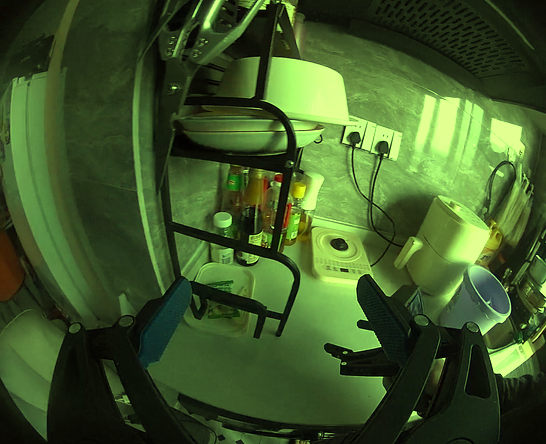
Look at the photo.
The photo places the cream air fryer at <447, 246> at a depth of 40.4 centimeters.
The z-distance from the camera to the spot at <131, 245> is 27.3 centimeters.
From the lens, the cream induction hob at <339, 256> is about 55.4 centimeters away.
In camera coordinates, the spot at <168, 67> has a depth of 11.5 centimeters.
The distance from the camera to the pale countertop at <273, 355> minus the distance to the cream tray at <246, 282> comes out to -12.9 centimeters.
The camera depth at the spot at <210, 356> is 29.6 centimeters.
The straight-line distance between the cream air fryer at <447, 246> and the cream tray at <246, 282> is 52.3 centimeters.
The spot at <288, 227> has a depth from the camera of 57.4 centimeters.
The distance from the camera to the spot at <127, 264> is 30.7 centimeters.
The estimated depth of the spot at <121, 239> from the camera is 27.5 centimeters.
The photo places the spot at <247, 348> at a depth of 32.5 centimeters.
